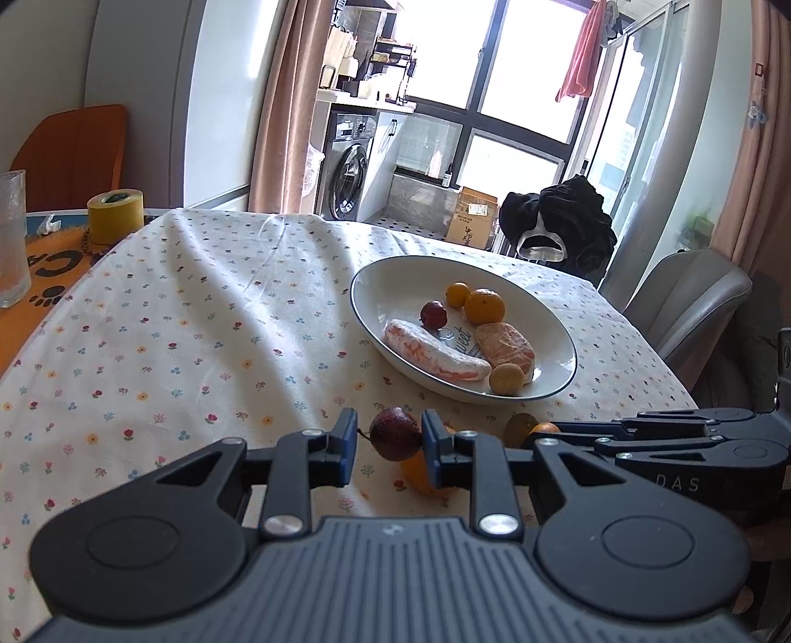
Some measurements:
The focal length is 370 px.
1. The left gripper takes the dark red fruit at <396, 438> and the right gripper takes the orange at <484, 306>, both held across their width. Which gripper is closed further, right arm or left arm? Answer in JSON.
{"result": "left arm"}
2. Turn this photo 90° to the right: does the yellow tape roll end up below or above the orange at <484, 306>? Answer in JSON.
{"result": "above"}
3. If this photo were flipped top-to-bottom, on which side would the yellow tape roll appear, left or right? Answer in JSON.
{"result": "left"}
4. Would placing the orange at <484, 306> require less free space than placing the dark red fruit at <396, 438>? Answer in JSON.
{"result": "no"}
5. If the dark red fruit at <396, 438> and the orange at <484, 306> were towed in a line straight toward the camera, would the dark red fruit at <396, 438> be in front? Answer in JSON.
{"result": "yes"}
